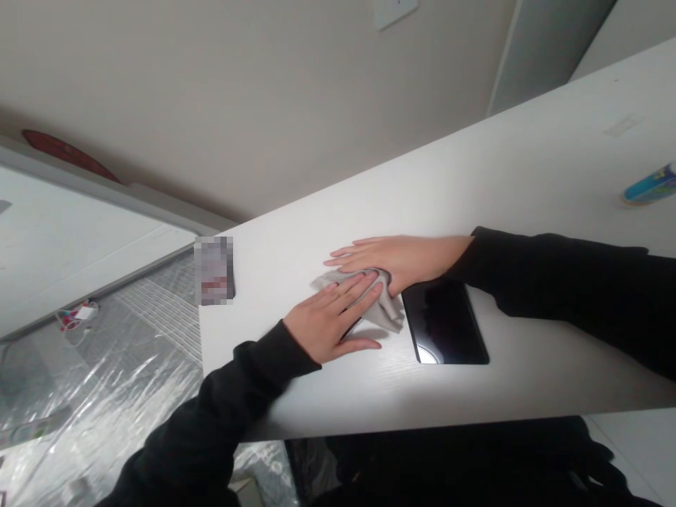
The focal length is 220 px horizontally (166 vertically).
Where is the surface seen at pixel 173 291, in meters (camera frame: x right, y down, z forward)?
(-0.553, 0.172, 0.756)

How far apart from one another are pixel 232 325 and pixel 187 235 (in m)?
0.44

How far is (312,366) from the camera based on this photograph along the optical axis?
0.28 meters

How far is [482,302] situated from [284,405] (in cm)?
29.6

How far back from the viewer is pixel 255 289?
40.2 cm

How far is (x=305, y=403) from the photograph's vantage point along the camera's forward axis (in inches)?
10.69

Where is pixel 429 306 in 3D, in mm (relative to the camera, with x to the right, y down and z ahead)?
(229, 178, 553)

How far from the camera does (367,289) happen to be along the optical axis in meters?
0.29

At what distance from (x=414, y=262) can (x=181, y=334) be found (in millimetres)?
783

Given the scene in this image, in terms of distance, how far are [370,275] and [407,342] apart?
113 mm

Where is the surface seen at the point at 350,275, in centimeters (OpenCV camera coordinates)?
(1.8, 4.0, 30.7)

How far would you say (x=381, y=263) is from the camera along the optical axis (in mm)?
261

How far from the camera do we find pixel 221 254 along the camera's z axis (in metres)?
0.42

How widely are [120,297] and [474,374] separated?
3.875 feet

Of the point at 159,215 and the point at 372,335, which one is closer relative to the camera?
the point at 372,335

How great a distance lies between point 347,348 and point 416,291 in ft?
1.19

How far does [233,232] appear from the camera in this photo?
45.2cm

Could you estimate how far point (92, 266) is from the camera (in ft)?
2.44

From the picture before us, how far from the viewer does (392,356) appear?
0.845 feet
